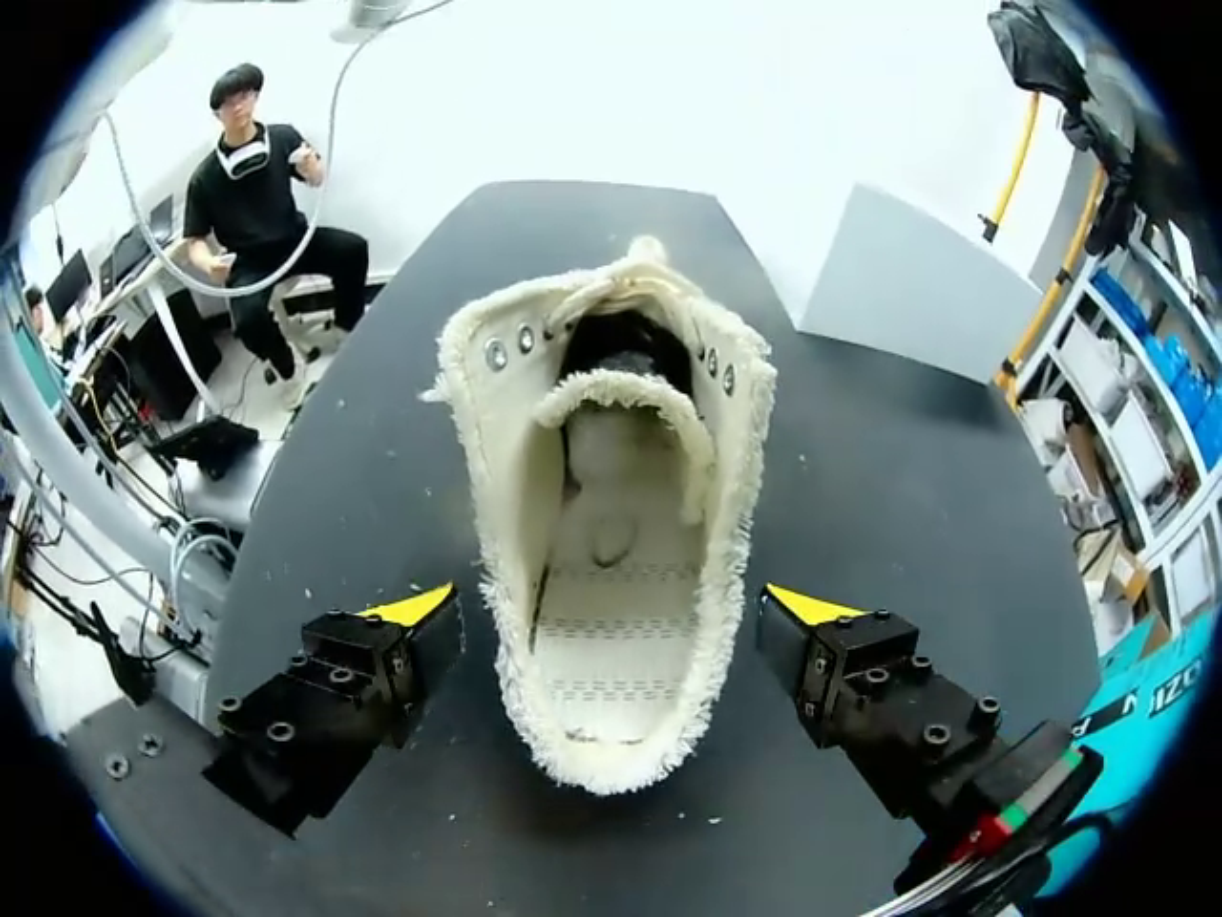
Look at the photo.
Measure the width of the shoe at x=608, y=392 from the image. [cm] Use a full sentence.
The shoe at x=608, y=392 is approximately 8.1 cm in width.

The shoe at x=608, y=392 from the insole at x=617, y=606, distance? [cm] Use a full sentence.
Measured point to point, the shoe at x=608, y=392 and the insole at x=617, y=606 are 8.4 cm apart.

